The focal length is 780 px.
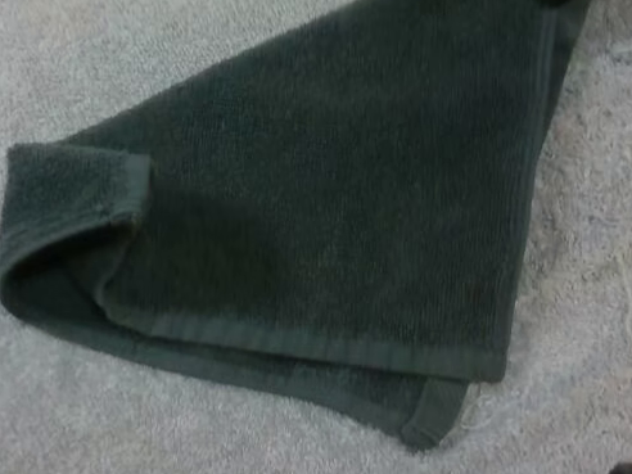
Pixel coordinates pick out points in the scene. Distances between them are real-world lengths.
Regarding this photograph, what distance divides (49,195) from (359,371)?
154mm

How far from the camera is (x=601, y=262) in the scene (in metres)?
0.345

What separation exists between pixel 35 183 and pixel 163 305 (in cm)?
8.0

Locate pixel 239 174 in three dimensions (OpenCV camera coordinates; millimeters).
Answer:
(-34, -28, 356)

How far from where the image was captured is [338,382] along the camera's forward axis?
32.4 centimetres

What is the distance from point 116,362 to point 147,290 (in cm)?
3.2

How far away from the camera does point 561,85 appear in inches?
14.74

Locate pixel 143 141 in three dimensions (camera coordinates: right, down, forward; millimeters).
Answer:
(-78, -43, 361)

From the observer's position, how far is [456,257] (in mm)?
341

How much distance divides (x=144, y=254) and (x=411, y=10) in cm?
17.3

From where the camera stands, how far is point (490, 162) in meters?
0.358

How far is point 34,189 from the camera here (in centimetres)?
35.0

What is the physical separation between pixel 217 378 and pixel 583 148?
198 mm

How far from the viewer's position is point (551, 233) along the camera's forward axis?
350 mm

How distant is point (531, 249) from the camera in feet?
1.137

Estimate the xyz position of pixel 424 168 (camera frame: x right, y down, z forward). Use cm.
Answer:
(5.0, -3.1, 35.7)

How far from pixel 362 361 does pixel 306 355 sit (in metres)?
0.024

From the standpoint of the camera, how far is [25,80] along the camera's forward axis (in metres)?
0.373
